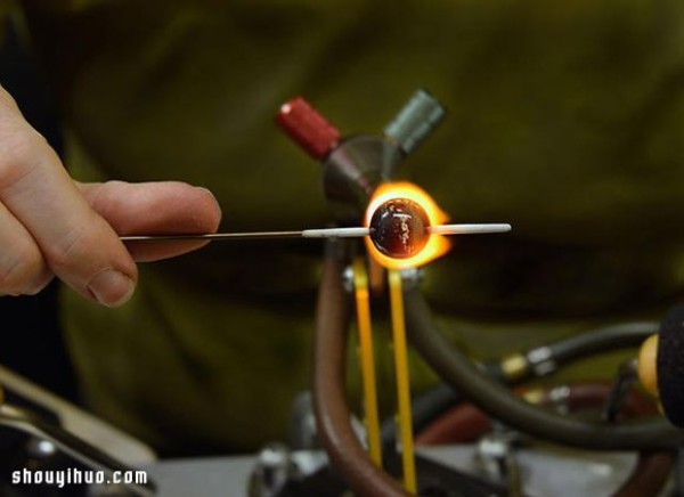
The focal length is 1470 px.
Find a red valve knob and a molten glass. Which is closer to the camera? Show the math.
Red valve knob: pixel (308, 127), depth ≈ 58.4 cm
Molten glass: pixel (416, 234), depth ≈ 48.6 cm
Compare the depths: 48.6 < 58.4
Answer: molten glass
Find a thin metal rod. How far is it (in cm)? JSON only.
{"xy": [318, 231], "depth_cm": 49.6}
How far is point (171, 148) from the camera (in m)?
0.788
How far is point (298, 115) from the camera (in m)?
0.584
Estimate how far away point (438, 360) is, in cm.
60.2
